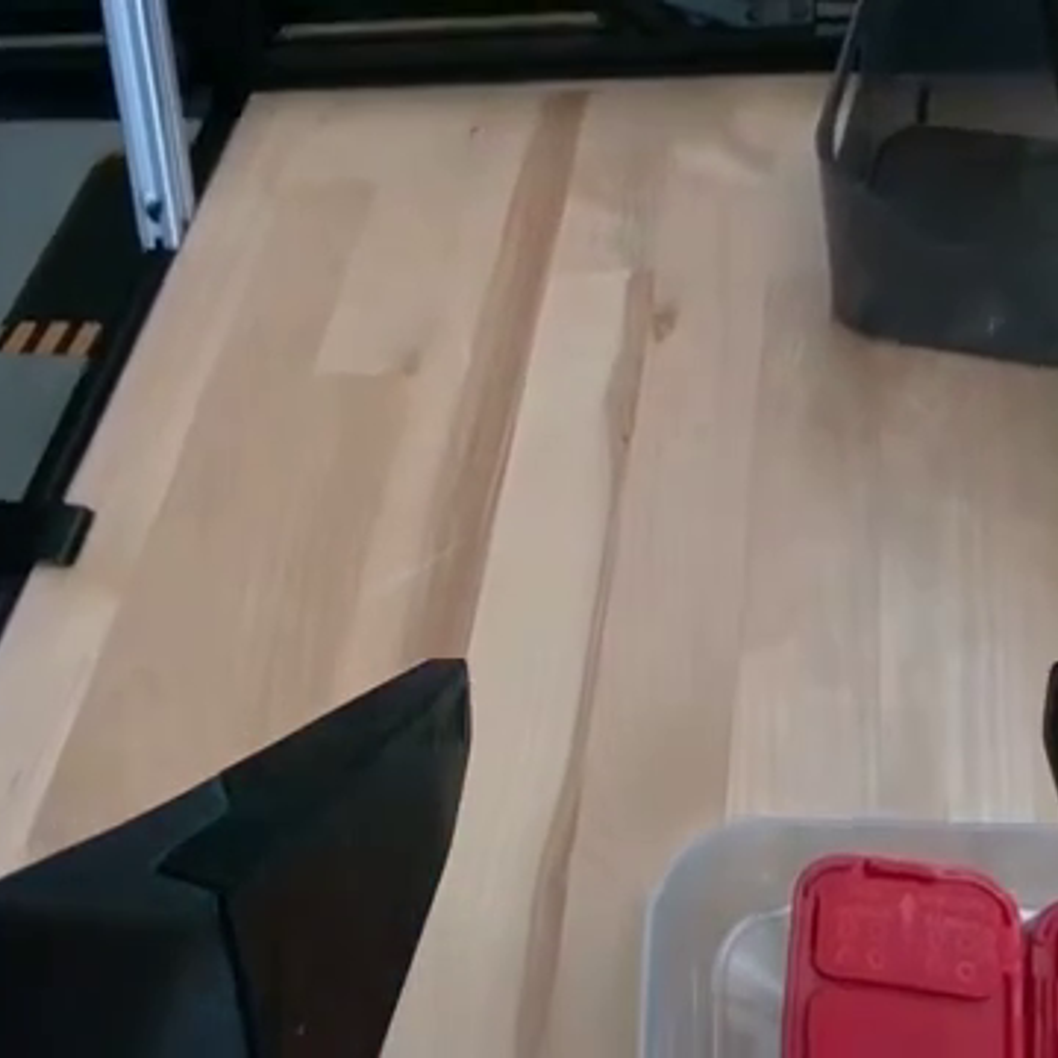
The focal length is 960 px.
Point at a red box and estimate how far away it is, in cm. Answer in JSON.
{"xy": [909, 968], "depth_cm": 19.4}
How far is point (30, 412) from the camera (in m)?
1.521
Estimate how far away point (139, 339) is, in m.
0.425
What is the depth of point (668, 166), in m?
0.437
